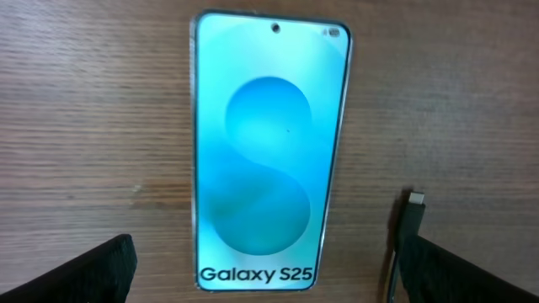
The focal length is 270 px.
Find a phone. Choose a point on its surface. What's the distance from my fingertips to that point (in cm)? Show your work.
Where the fingertips would meet: pixel (267, 248), depth ~ 9.5 cm
Phone: pixel (270, 60), depth ~ 12.2 cm
Forward = object depth - fingertip depth = 12.2 - 9.5 = 2.7 cm
Right of the fingertips ~ 0.1 cm
Down from the fingertips ~ -7.5 cm
Total distance = sqrt(forward**2 + right**2 + down**2) = sqrt(2.7**2 + 0.1**2 + (-7.5)**2) = 8.0 cm
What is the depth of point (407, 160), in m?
0.15
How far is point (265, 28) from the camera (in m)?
0.12
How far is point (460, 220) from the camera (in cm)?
17.3
